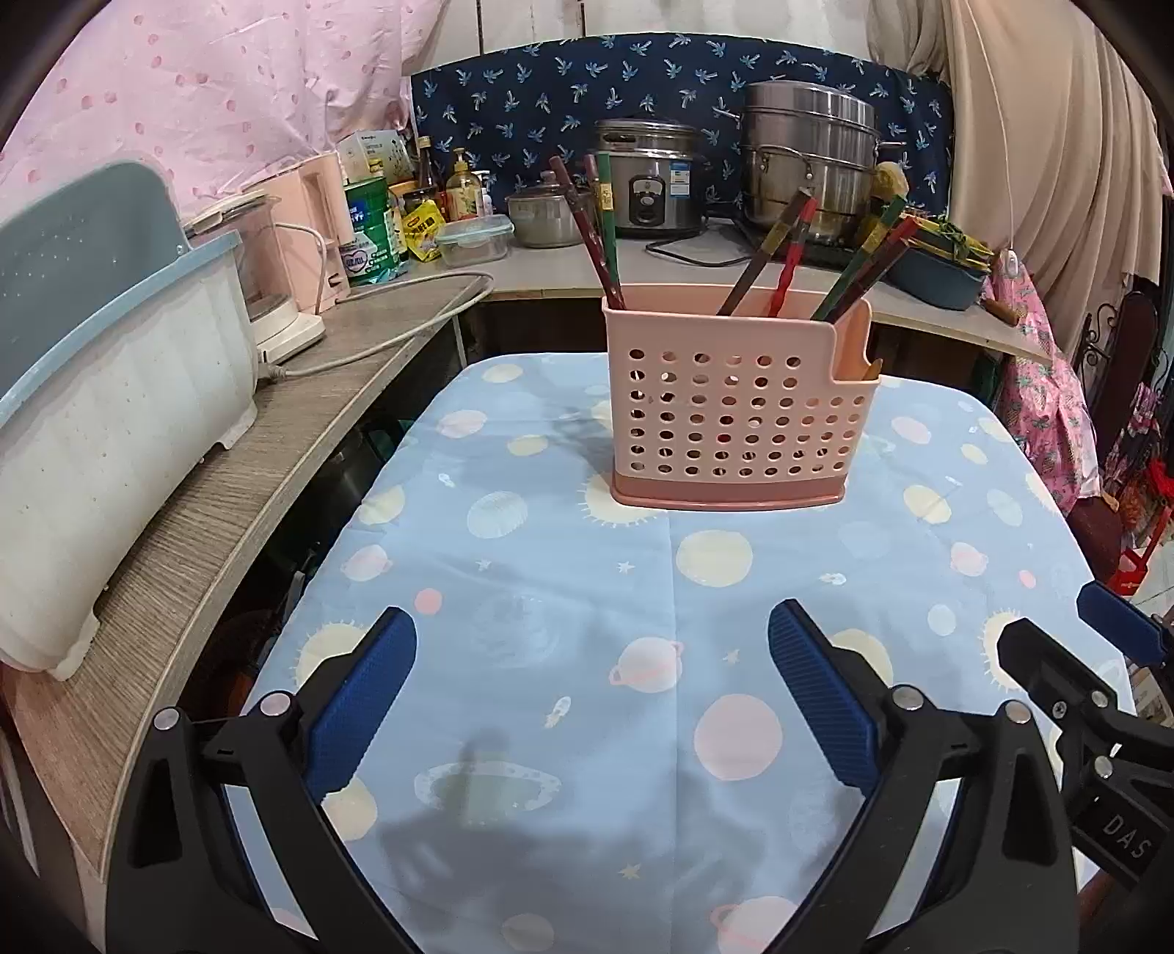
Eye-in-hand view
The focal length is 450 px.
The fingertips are 12.5 cm off the work surface.
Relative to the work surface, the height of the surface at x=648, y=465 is 3.4 cm.
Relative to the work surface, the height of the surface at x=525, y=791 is 0.0 cm.
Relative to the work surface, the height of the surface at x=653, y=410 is 7.9 cm.
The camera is 23.7 cm above the work surface.
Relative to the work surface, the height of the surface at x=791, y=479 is 2.4 cm.
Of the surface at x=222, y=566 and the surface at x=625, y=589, the surface at x=222, y=566 is higher.
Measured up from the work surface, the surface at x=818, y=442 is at 5.6 cm.
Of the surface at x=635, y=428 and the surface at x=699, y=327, the surface at x=699, y=327 is higher.
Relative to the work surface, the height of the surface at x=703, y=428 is 6.7 cm.
